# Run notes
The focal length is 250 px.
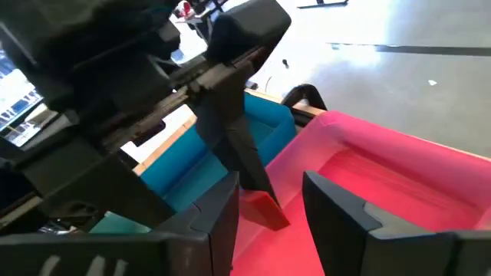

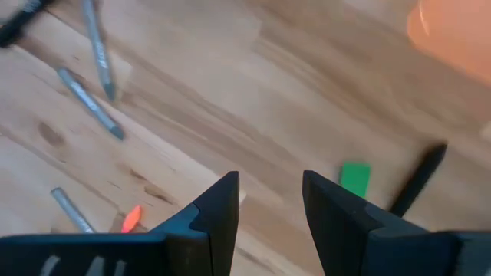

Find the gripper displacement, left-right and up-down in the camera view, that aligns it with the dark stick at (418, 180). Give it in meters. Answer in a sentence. Depth aside, aligning with the dark stick at (418, 180) needs a move of 0.111 metres right and 0.036 metres down.
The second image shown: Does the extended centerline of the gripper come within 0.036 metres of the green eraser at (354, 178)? nope
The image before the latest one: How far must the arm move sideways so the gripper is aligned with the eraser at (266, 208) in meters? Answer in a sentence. The side offset from the fingertips to the eraser at (266, 208) works out to 0.003 metres left.
